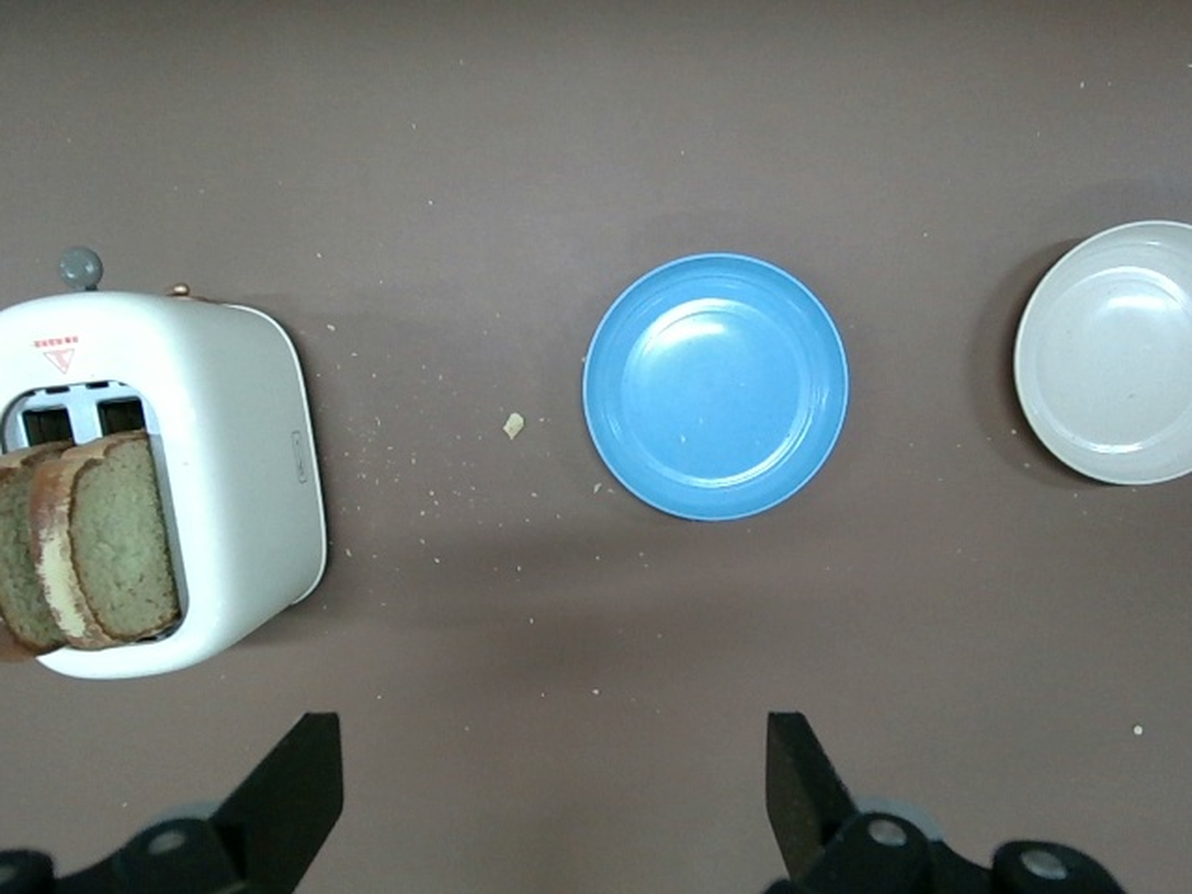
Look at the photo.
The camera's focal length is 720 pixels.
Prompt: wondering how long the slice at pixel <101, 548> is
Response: 10.4 cm.

